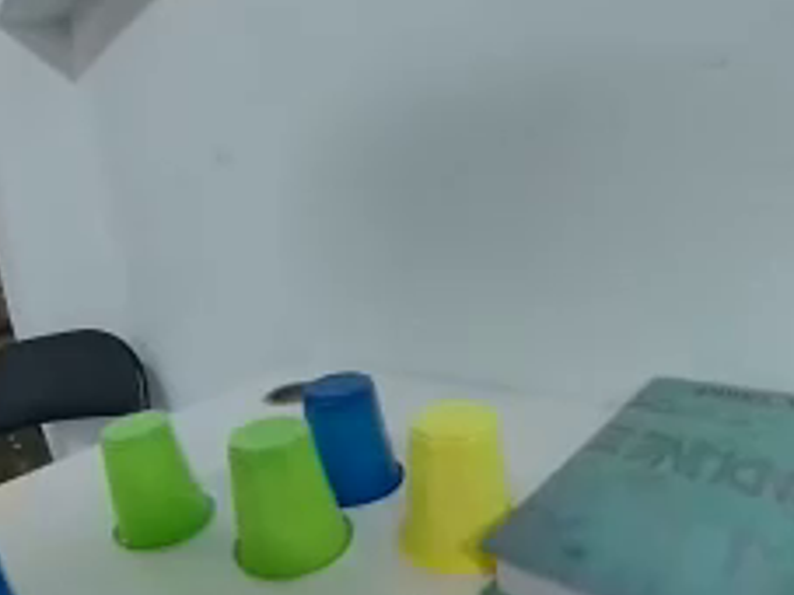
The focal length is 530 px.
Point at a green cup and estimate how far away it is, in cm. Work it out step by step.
Position in the image: (292, 530)
Opposite edges: (232, 501), (329, 495)
Size in pixels = √((329 − 232)² + (501 − 495)²) = 97 px
Actual size ≈ 5.4 cm
Depth = focal length × actual size ÷ size in pixels = 530 × 5.4 ÷ 97 = 29.5 cm
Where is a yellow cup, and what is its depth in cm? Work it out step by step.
Position in the image: (463, 491)
Opposite edges: (409, 482), (510, 492)
Size in pixels = √((510 − 409)² + (492 − 482)²) = 101 px
Actual size ≈ 5.3 cm
Depth = focal length × actual size ÷ size in pixels = 530 × 5.3 ÷ 101 = 27.8 cm
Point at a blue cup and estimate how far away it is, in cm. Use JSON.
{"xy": [337, 404], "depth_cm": 33.6}
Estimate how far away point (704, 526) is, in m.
0.219
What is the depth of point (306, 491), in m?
0.285
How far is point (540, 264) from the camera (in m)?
0.437
